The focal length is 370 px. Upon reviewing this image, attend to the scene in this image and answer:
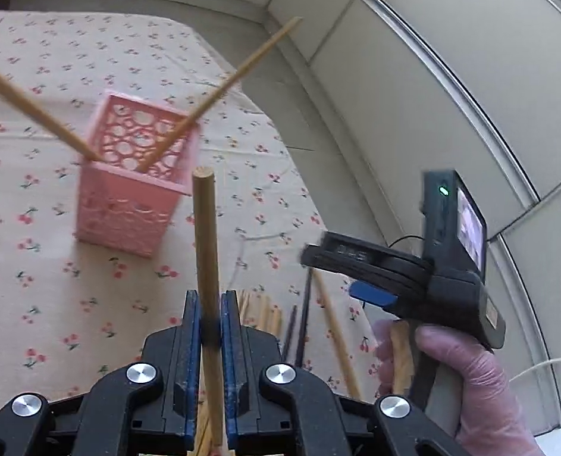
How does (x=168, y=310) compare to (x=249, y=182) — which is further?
(x=249, y=182)

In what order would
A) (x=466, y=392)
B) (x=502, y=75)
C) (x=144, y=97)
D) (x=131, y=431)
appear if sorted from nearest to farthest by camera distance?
(x=131, y=431)
(x=466, y=392)
(x=144, y=97)
(x=502, y=75)

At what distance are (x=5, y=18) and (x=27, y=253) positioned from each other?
362 millimetres

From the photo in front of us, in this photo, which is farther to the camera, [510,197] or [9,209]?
[510,197]

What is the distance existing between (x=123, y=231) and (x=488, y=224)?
686mm

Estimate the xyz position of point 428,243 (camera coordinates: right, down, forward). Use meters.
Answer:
(0.098, 0.010, 0.228)

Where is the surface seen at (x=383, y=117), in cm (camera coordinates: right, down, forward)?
(26.9, -27.3, 88.0)

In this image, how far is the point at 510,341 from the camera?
0.61 metres

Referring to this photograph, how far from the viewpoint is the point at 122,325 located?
0.824ft

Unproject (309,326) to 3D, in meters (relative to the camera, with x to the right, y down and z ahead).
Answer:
(0.030, 0.094, 0.345)

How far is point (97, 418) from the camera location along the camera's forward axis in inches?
2.30

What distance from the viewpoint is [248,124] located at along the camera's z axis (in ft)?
1.51

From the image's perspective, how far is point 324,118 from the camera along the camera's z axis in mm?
1093

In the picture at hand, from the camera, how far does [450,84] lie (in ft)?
2.33

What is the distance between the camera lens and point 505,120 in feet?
2.02

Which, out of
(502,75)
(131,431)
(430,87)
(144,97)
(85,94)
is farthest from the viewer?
(430,87)

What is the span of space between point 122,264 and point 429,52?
2.622 ft

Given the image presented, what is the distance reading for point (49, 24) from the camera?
364 millimetres

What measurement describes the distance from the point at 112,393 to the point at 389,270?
0.19 m

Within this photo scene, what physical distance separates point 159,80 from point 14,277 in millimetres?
295

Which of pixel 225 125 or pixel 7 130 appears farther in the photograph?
pixel 225 125

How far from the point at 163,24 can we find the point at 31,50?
226 millimetres

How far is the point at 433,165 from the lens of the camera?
2.539 feet
